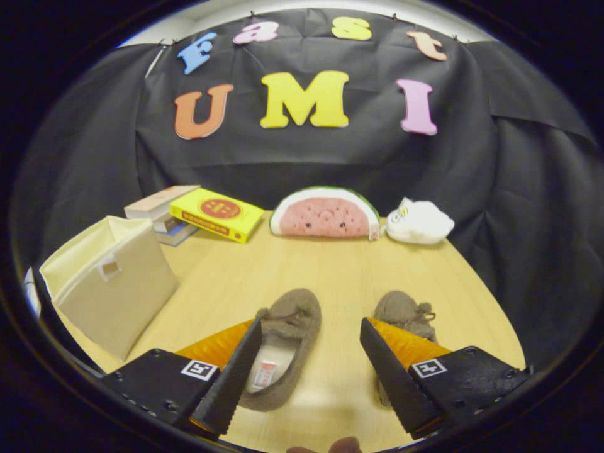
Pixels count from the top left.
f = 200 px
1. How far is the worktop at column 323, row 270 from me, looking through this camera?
427 mm
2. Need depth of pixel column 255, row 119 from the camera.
729 mm
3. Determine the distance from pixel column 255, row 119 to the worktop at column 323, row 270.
740 mm
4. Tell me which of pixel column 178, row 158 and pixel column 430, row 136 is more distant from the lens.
Pixel column 178, row 158
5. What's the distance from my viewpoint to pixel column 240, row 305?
322 mm
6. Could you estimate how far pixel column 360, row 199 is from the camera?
515 mm
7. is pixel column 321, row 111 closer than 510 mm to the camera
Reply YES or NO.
NO
